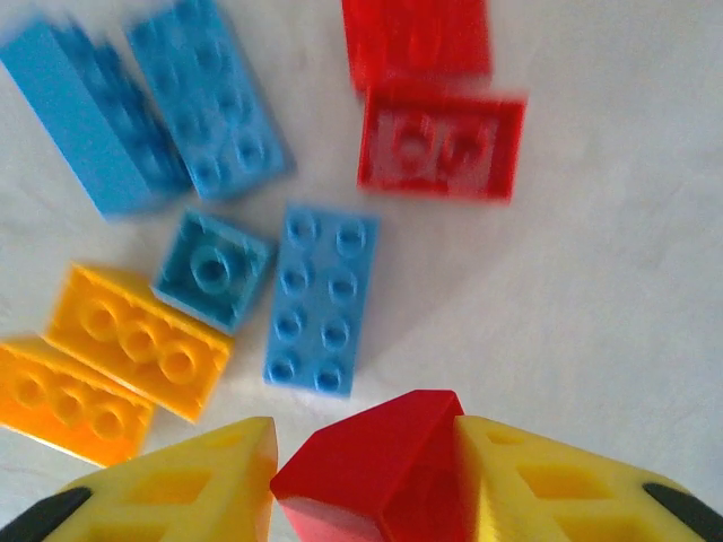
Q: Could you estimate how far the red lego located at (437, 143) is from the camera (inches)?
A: 5.5 in
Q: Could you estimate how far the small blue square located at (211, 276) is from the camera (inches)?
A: 6.1 in
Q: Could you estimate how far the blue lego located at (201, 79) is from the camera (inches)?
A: 5.6 in
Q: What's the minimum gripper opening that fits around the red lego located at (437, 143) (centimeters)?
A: 3.1 cm
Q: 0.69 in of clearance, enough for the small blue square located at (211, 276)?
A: Nope
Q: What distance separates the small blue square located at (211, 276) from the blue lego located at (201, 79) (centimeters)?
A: 6.5 cm
